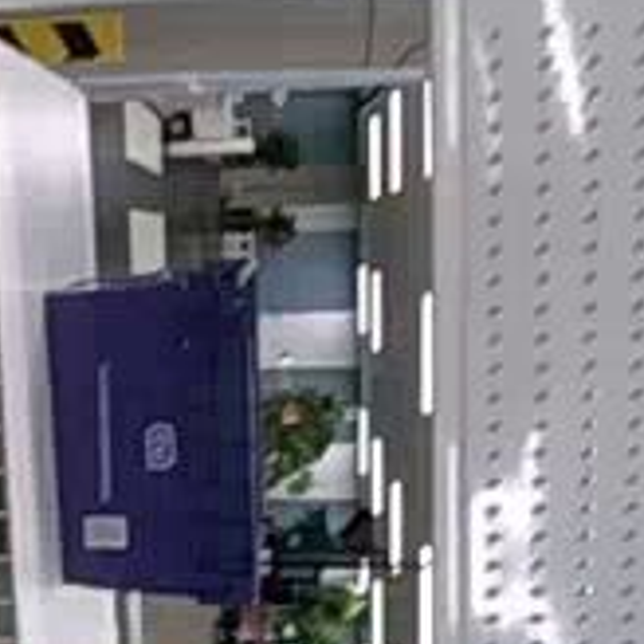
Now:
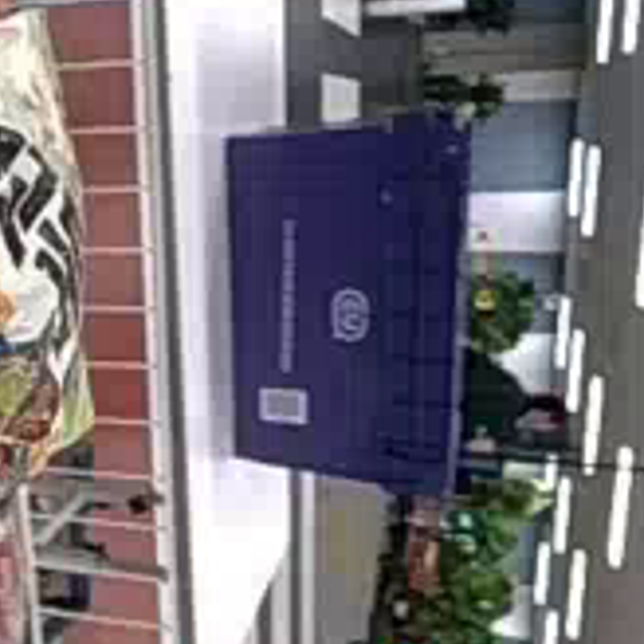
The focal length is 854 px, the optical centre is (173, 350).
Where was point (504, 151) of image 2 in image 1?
[300, 275]
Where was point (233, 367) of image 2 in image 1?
[58, 502]
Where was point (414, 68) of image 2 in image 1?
[213, 202]
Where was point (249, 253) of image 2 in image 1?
[69, 394]
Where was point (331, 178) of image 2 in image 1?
[139, 328]
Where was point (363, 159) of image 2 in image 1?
[162, 311]
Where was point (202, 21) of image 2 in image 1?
[21, 197]
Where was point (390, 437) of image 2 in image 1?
[203, 555]
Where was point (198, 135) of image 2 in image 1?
[20, 294]
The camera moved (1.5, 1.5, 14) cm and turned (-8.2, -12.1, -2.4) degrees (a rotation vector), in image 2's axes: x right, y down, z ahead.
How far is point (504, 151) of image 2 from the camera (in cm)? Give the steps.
Match in image 1: (300, 275)
Lens distortion: small
With the camera's turn undone = (300, 275) rotated by (8.2, 12.1, 2.4) degrees = (505, 151)
Disparity in x = 505 - 504 = 1 px, too small to triangulate
Depth by eye ≈ 875.7 cm
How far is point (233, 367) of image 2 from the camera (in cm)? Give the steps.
Match in image 1: (58, 502)
Lens distortion: small
With the camera's turn undone = (58, 502) rotated by (8.2, 12.1, 2.4) degrees = (236, 376)
Disparity in y = 376 - 367 = 9 px, too small to triangulate
Depth by eye ≈ 130.0 cm
